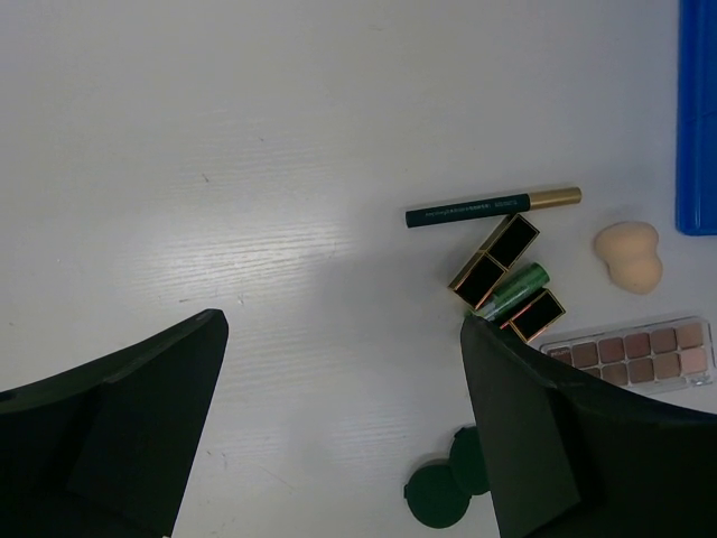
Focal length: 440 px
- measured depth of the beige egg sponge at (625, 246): 12.3 inches
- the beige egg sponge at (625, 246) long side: 2.1 inches
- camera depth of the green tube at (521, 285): 12.8 inches
